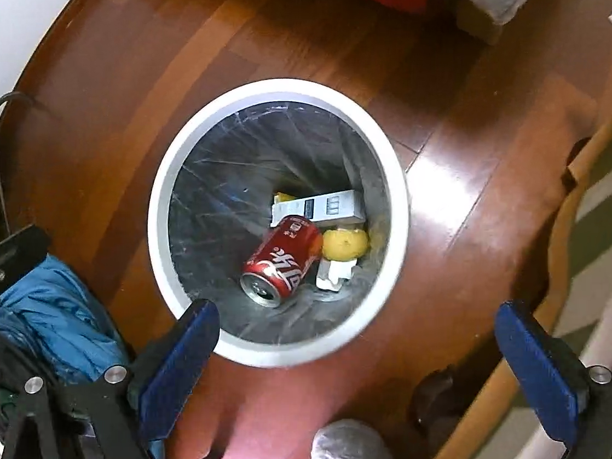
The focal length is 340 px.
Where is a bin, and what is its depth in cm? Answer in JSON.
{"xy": [277, 355], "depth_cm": 24.7}
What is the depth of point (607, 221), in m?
0.257
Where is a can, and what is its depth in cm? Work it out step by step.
Position in the image: (283, 259)
Opposite edges: (260, 244), (303, 277)
Size in pixels = √((303 - 260)² + (277 - 244)²) = 54 px
Physical size ≈ 6.2 cm
Depth = focal length × physical size / size in pixels = 340 × 6.2 / 54 = 39.0 cm
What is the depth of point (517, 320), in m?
0.092
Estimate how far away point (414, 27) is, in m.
0.583
